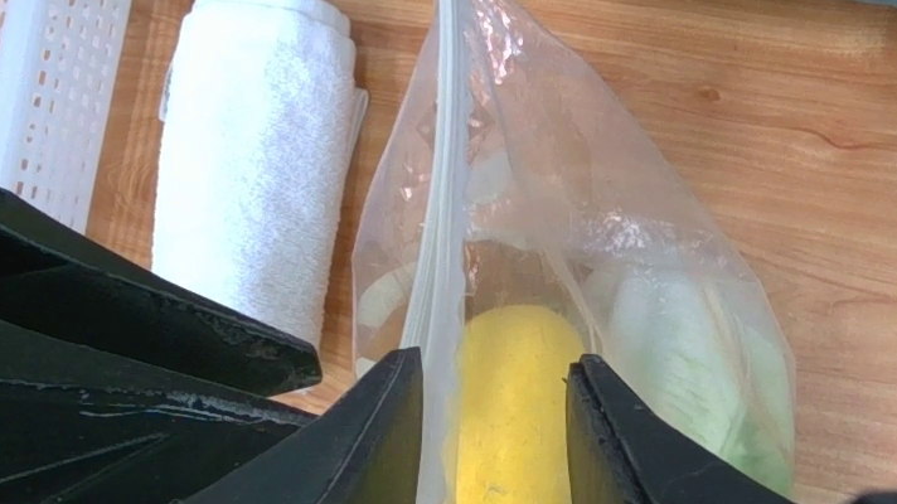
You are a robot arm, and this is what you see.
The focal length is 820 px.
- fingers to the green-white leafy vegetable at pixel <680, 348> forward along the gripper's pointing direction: 7.9 cm
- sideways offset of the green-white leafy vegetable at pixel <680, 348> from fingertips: 6.6 cm to the right
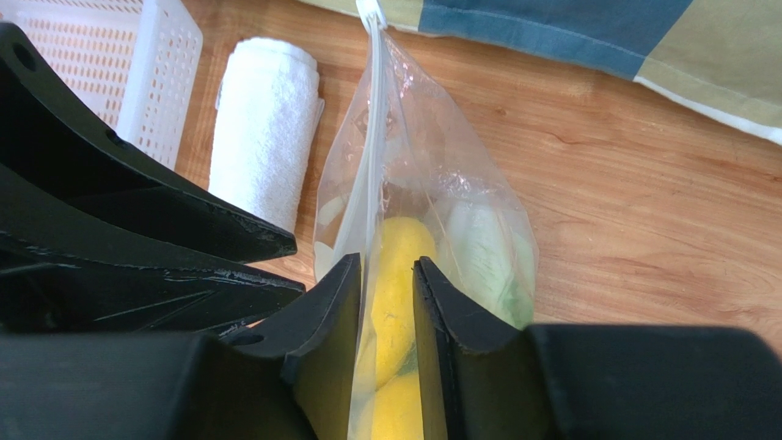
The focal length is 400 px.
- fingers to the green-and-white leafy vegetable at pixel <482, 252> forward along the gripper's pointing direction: 7.4 cm
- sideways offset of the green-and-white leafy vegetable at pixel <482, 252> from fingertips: 6.7 cm to the right
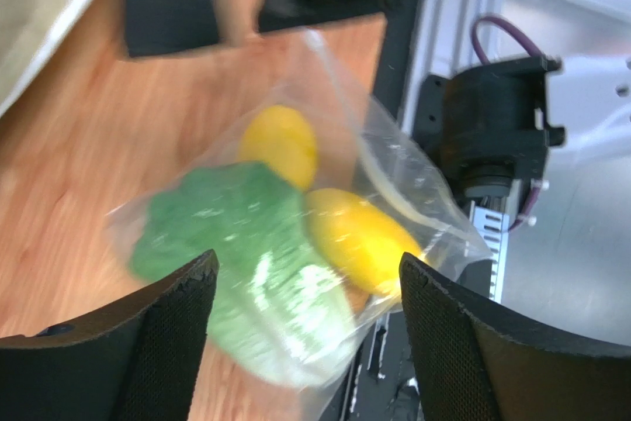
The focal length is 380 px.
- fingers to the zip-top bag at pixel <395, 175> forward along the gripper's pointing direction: 18.9 cm
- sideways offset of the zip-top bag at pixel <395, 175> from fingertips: 8.4 cm to the right
